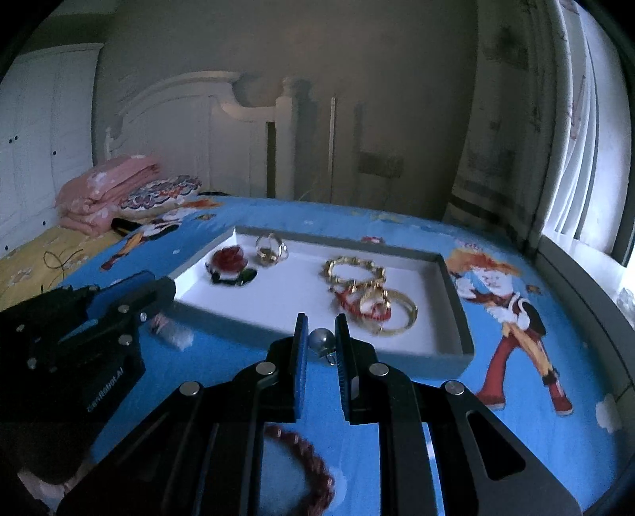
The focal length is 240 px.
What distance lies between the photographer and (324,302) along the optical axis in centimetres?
25.3

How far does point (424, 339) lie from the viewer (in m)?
0.208

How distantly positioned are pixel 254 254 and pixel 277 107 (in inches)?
31.41

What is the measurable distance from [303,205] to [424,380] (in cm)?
44.7

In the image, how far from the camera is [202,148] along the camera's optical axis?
1.016 m

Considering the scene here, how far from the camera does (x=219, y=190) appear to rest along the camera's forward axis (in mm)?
1102

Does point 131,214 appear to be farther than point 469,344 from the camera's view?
Yes

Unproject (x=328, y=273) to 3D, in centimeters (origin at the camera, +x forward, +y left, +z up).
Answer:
(28.8, -1.0, -1.3)

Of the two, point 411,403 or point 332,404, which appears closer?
point 411,403

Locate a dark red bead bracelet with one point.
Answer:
[314,468]

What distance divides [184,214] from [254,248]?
9.95 inches

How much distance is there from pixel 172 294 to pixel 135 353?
77 millimetres

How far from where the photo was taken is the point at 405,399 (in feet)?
0.198

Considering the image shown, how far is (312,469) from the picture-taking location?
0.107 metres

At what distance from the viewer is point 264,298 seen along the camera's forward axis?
254 millimetres

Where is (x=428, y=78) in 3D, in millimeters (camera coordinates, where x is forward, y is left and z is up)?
(681, -423, 712)

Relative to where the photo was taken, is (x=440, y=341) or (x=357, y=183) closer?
(x=440, y=341)

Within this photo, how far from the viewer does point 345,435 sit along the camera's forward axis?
5.24 inches
